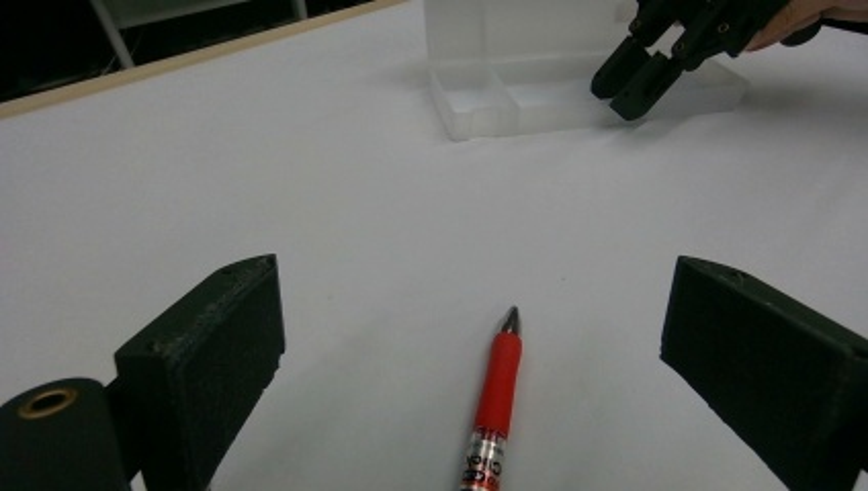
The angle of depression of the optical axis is 45 deg.
